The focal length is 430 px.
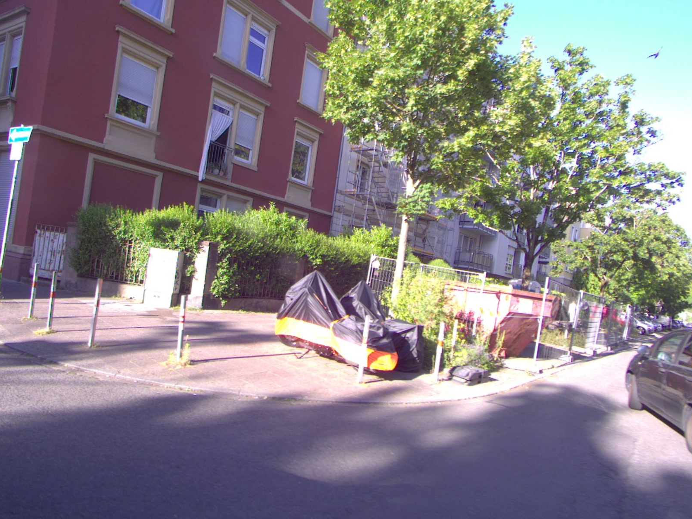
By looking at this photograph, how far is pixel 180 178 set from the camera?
1433cm

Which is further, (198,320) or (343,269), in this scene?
(343,269)

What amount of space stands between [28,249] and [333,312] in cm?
917

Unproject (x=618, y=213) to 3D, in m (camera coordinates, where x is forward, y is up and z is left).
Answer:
(30.15, 3.08, -19.00)

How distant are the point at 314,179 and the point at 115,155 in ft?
27.9

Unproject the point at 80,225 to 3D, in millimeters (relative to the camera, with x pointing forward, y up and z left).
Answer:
(10665, 823, 6679)

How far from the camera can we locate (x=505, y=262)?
34.3 meters

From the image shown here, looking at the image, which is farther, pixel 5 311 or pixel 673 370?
pixel 5 311

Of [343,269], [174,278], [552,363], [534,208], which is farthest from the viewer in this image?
[534,208]

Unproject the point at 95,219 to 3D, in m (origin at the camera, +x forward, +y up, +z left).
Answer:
(10.67, 0.96, 6.30)

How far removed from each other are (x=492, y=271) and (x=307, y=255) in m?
23.7

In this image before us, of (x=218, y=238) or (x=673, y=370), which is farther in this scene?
(x=218, y=238)

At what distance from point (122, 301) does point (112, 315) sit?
1.97 metres

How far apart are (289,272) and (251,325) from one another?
10.8 feet

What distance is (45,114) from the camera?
11.3 m

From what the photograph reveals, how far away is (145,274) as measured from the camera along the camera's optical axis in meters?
10.6

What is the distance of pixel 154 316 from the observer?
355 inches

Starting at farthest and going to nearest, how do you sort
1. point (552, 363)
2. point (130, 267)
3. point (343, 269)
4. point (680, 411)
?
point (343, 269) → point (552, 363) → point (130, 267) → point (680, 411)

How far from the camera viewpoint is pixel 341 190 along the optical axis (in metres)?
20.7

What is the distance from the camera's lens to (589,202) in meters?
16.7

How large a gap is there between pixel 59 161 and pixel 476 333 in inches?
460

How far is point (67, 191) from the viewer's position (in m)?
11.8

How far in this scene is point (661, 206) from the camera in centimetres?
2999
